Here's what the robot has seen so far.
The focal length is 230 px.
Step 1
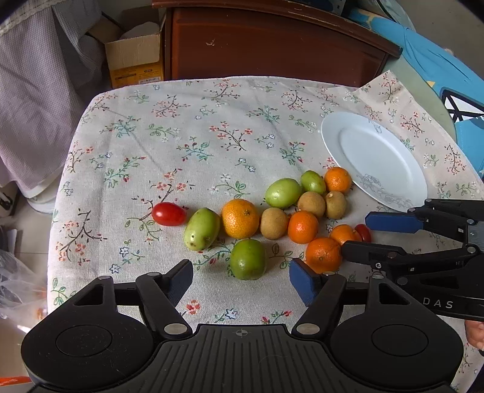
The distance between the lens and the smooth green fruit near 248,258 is 6.5 inches.
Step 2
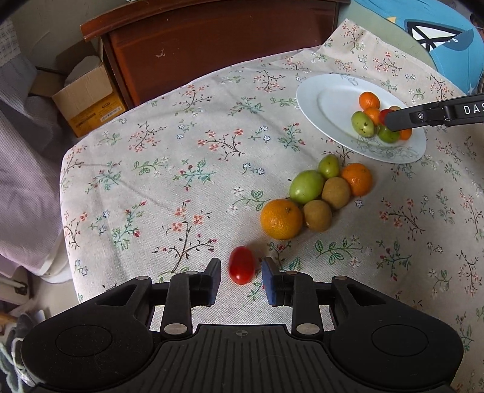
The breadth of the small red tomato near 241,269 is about 0.8 inches.
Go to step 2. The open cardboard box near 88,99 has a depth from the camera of 13.2 inches.
